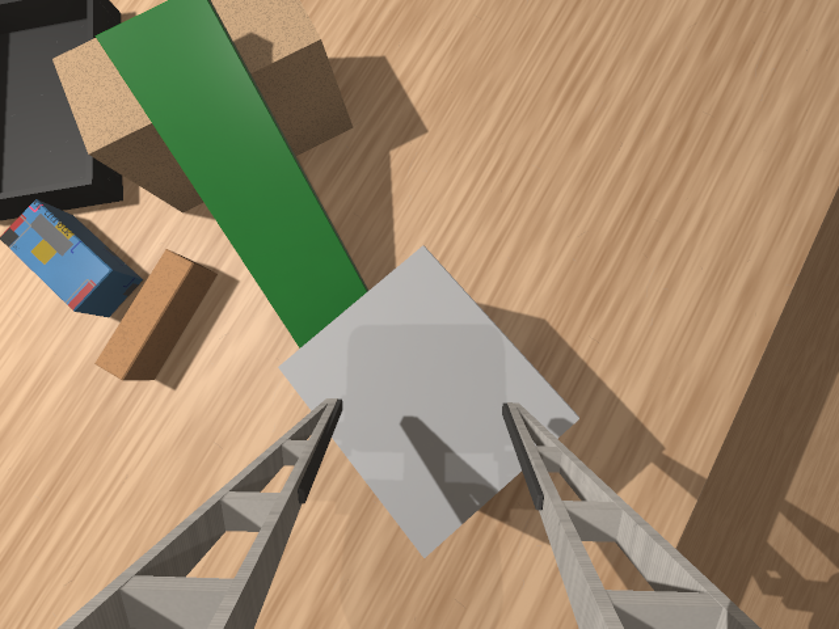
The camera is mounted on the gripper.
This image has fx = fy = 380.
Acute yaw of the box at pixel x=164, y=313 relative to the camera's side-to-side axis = 62°
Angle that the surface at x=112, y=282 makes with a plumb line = 1°
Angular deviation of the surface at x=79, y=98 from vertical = 90°
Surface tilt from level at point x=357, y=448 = 0°
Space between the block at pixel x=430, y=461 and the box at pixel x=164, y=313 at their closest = 10.5 centimeters
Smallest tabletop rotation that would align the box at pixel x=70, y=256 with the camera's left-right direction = 40°
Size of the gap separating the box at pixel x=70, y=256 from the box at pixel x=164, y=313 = 2.4 centimeters
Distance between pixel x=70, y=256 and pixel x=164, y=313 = 7.5 centimeters
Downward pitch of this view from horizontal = 80°
